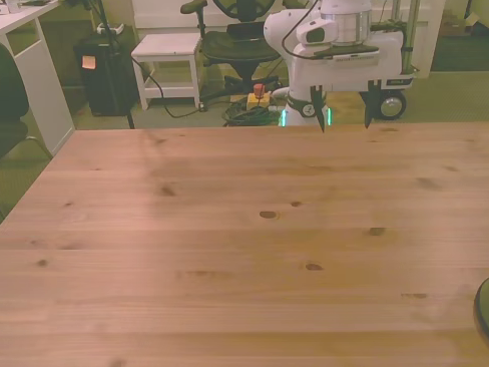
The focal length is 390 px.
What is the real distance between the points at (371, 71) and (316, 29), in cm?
13.3
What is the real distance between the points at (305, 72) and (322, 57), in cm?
4.0
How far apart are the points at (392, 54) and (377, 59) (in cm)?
2.7
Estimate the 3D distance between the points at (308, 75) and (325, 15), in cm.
10.7
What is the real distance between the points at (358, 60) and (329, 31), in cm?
8.3
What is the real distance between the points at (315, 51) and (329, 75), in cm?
5.4
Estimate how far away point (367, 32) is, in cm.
67.0
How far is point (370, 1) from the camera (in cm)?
65.6
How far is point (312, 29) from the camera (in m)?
0.672
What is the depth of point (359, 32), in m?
0.661
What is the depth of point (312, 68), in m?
0.714
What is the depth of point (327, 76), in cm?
72.0
